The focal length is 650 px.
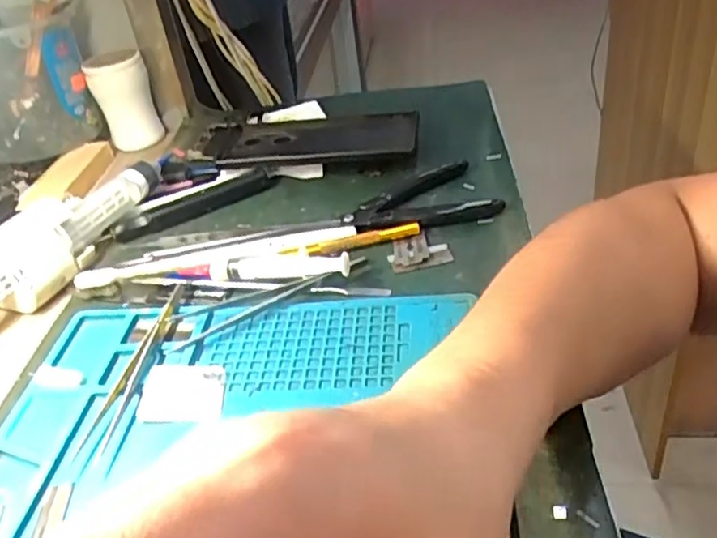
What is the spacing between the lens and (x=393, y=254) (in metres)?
0.415

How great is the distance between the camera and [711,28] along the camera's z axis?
0.800 metres

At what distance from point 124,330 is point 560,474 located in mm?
257

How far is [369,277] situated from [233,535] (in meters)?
0.296

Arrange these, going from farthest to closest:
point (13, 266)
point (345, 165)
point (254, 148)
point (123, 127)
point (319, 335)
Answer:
point (123, 127), point (254, 148), point (345, 165), point (13, 266), point (319, 335)

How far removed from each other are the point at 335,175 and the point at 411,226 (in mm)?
115

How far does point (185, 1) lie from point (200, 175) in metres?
0.149

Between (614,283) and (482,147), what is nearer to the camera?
(614,283)

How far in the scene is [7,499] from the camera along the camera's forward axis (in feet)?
0.976

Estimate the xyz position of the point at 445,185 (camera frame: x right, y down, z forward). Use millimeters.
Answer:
(64, -62, 477)

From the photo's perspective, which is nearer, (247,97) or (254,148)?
(254,148)

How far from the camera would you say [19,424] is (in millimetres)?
329

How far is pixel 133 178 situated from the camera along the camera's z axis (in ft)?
1.605

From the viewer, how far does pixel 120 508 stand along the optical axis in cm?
28.7

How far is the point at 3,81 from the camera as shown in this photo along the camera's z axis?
548 mm

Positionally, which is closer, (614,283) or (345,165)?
(614,283)

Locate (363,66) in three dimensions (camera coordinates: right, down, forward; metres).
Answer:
(0.020, -0.835, 2.656)

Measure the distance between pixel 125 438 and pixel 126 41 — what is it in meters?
0.450

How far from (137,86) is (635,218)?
1.543ft

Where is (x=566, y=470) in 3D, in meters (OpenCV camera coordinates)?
(0.087, 0.084, 0.270)

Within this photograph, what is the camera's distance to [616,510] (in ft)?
3.595

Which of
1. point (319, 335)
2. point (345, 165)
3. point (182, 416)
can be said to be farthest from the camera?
point (345, 165)

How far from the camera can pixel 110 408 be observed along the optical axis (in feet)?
1.083
